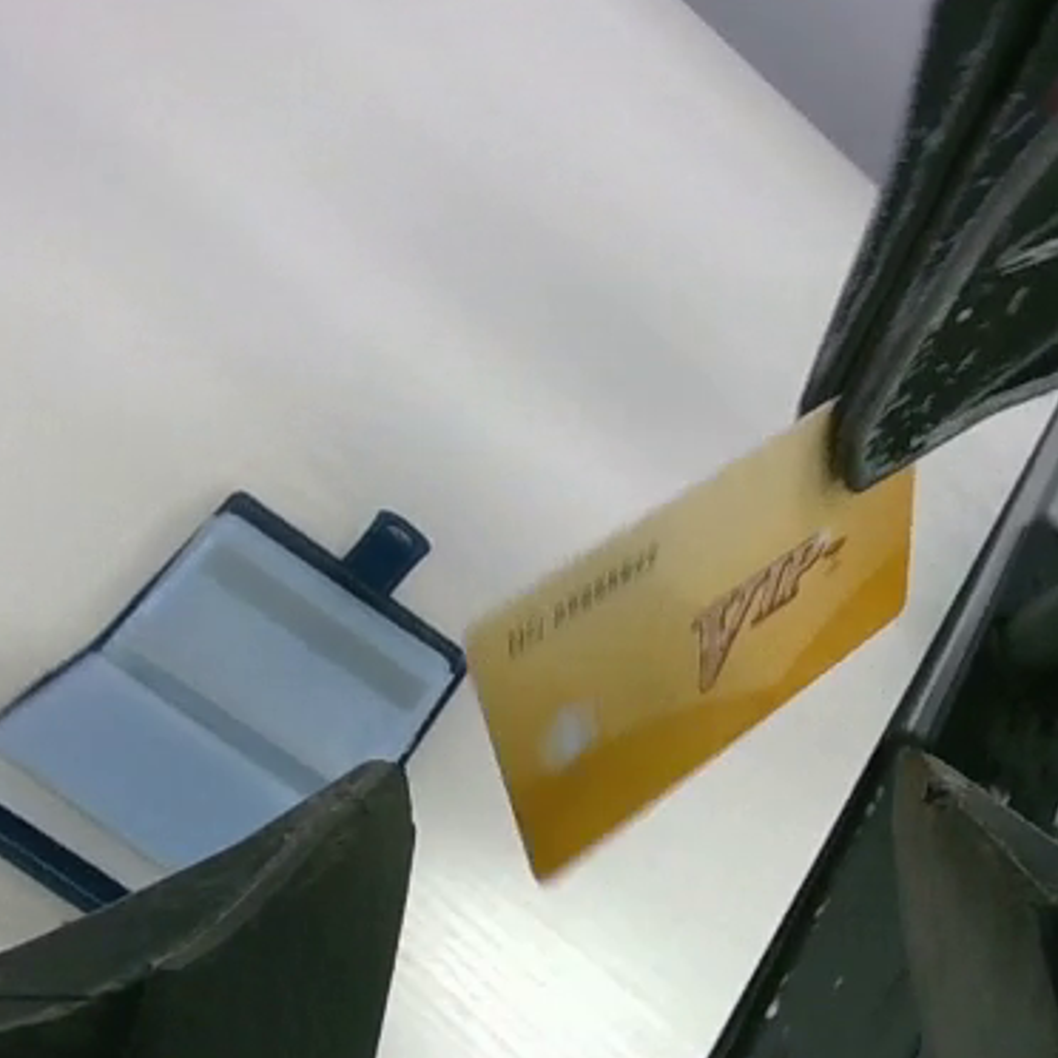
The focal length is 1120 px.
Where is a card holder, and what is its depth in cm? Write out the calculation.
Location: (268, 666)
Edge pixels: (41, 880), (419, 535)
Span in the image = √((419 − 41)² + (880 − 535)²) = 512 px
Real span ≈ 15.9 cm
Distance from the camera = focal length × real span / span in the image = 1120 × 15.9 / 512 = 34.8 cm
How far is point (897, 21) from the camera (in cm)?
66.2
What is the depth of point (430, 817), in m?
0.382
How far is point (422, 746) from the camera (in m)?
0.390
